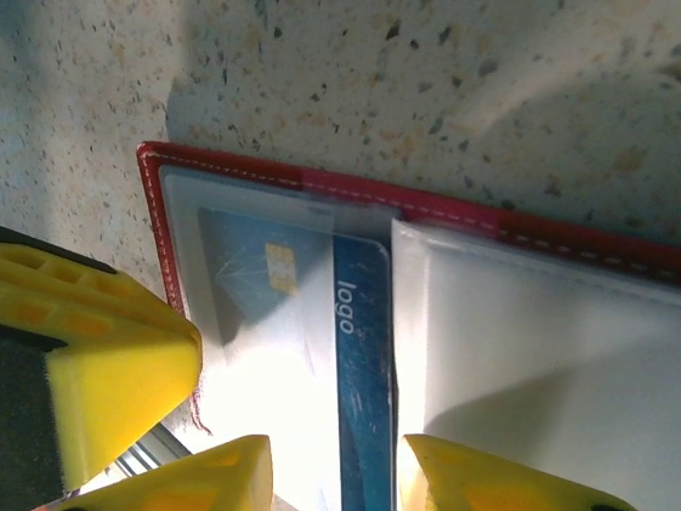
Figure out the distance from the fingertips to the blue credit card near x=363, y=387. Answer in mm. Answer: approx. 16mm
